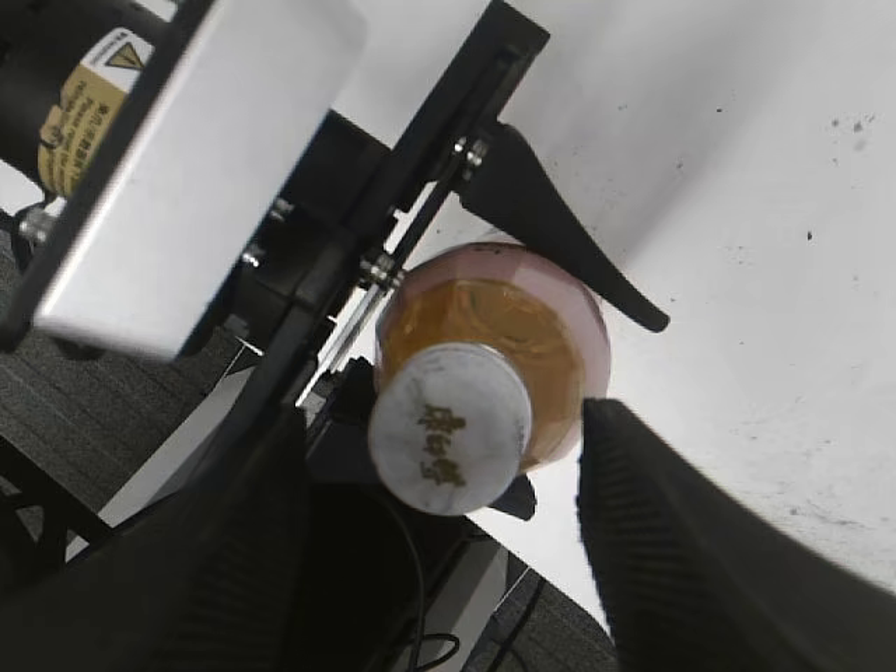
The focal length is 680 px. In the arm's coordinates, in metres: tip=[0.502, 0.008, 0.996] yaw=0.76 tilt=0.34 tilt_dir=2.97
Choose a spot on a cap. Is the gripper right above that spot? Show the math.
Cap: at (448, 430)
Going straight down, the gripper lands at: (452, 438)
Offset right in the picture ≈ -0.001 m
Offset up in the picture ≈ 0.001 m
Picture right, in the arm's axes = (cos(yaw), sin(yaw)) = (cos(0.76), sin(0.76)) = (0.725, 0.689)
Picture up, in the arm's axes = (-sin(yaw), cos(yaw)) = (-0.689, 0.725)
Move = offset right · picture right + offset up · picture up = -0.001 · (0.725, 0.689) + 0.001 · (-0.689, 0.725) = (-0.001, 0.000) m
Goal = tip + move = (0.502, 0.008) + (-0.001, 0.000) = (0.501, 0.008) m
Distance to move = √((-0.001)² + 0.000²) = 0.001 m
Lined up (within 0.02 m)? 0.001 < 0.02, so yes
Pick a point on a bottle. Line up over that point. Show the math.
Bottle: at (504, 329)
Going straight down, the gripper lands at: (452, 438)
Offset right in the picture ≈ 0.005 m
Offset up in the picture ≈ 0.014 m
Picture right, in the arm's axes = (cos(yaw), sin(yaw)) = (cos(0.76), sin(0.76)) = (0.725, 0.689)
Picture up, in the arm's axes = (-sin(yaw), cos(yaw)) = (-0.689, 0.725)
Move = offset right · picture right + offset up · picture up = 0.005 · (0.725, 0.689) + 0.014 · (-0.689, 0.725) = (-0.006, 0.014) m
Goal = tip + move = (0.502, 0.008) + (-0.006, 0.014) = (0.496, 0.022) m
Distance to move = √((-0.006)² + 0.014²) = 0.015 m
Lined up before the move (within 0.02 m)? 0.015 < 0.02, so yes
